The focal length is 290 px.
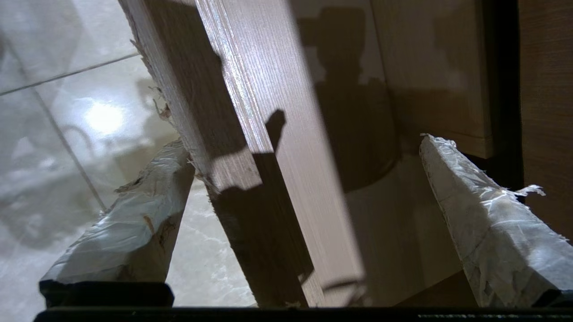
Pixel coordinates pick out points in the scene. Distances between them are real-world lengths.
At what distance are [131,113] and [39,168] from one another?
0.19 meters

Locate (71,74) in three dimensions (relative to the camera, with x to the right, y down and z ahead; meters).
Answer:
(-0.375, -0.150, 0.483)

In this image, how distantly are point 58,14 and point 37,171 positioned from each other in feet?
0.90

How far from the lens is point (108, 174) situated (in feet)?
1.70

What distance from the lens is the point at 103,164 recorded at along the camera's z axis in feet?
1.69

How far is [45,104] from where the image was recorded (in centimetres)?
48.3

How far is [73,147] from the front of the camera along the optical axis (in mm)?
506

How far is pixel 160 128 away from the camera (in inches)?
21.33

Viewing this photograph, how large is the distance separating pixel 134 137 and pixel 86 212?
0.579ft

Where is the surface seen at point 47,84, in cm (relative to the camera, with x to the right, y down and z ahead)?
(-41.0, -13.1, 47.7)

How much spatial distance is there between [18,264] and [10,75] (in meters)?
0.35

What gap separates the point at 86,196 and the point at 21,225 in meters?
0.13

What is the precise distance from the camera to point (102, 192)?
1.746 feet

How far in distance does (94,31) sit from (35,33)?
8.5cm

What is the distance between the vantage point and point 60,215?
1.767 feet

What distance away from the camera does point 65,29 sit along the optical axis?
47.0cm

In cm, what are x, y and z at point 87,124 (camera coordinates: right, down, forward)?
(-36.1, -6.7, 50.3)

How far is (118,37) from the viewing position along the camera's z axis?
19.47 inches
